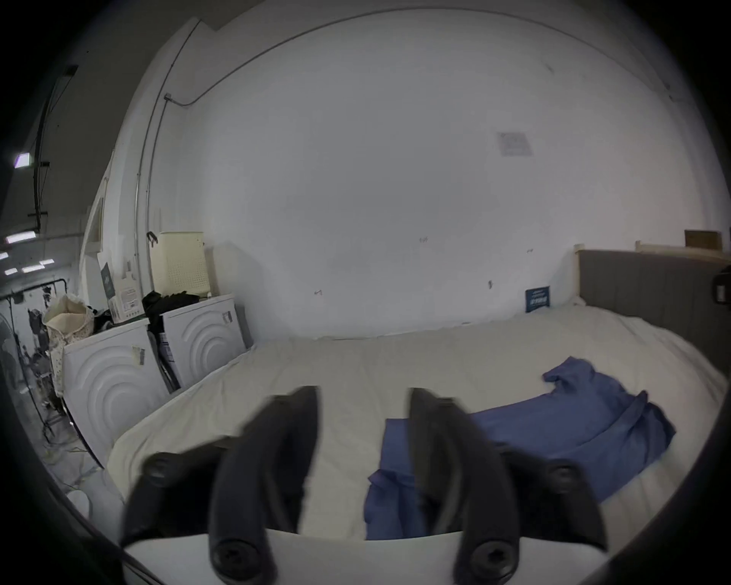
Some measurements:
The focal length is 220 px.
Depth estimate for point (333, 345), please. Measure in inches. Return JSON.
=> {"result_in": 40.4}
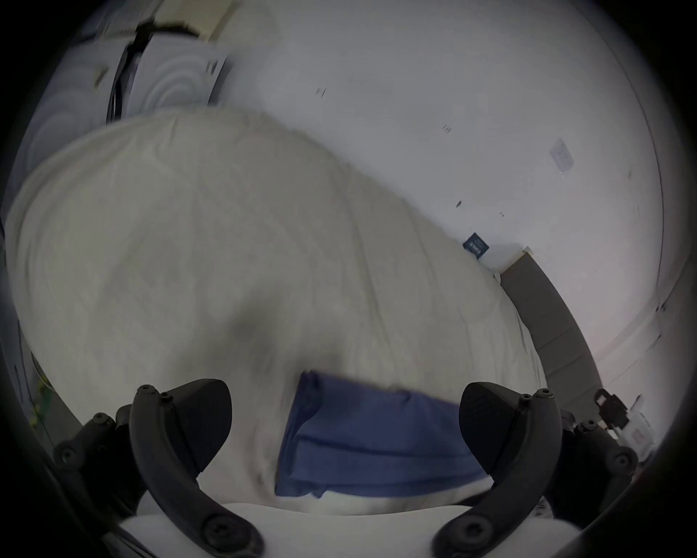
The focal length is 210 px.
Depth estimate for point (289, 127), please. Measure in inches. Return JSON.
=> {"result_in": 31.5}
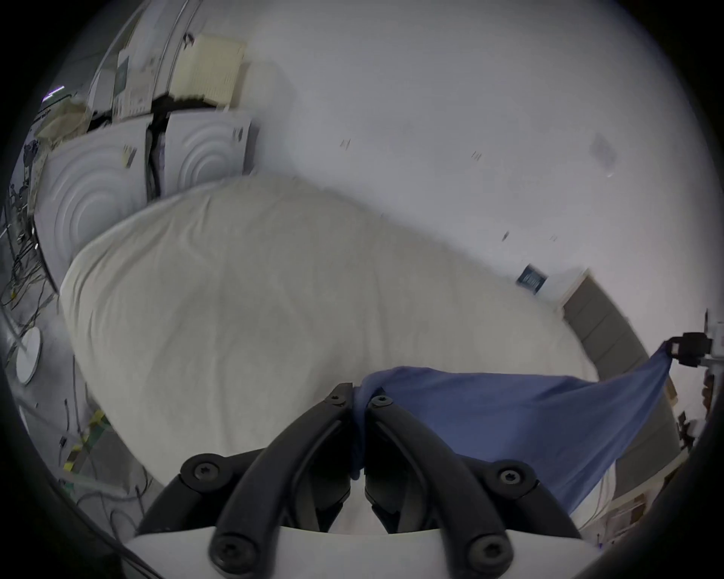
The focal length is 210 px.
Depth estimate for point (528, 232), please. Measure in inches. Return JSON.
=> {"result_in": 35.0}
